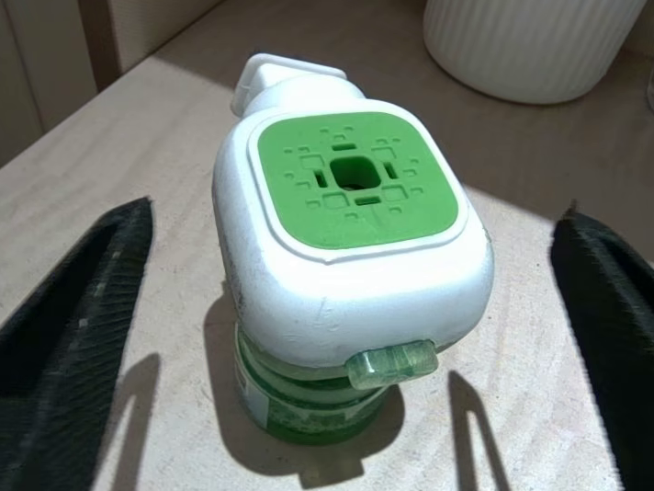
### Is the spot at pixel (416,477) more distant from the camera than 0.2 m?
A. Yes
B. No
B

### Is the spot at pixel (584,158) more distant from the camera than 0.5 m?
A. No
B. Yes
A

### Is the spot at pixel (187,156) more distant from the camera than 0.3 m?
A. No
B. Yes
A

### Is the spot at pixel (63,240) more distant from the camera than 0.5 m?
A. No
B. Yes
A

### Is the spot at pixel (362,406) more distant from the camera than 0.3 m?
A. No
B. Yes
A

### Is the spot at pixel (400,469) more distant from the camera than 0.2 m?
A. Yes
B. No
B

